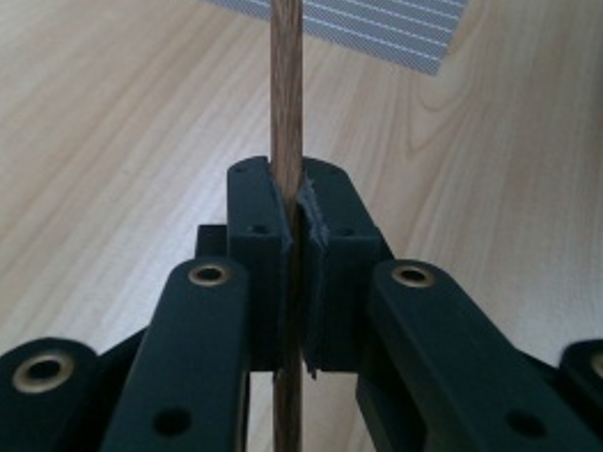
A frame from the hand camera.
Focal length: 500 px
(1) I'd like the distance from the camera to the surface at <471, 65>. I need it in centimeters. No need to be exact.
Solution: 25 centimeters
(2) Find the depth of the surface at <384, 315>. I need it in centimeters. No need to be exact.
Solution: 7 centimeters
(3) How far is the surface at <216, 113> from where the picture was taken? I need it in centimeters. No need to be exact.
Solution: 22 centimeters
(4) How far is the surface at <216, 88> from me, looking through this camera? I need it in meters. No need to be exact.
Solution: 0.23 meters
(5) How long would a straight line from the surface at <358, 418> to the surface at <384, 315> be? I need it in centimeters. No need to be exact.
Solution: 10 centimeters
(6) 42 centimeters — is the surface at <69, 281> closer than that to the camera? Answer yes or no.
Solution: yes
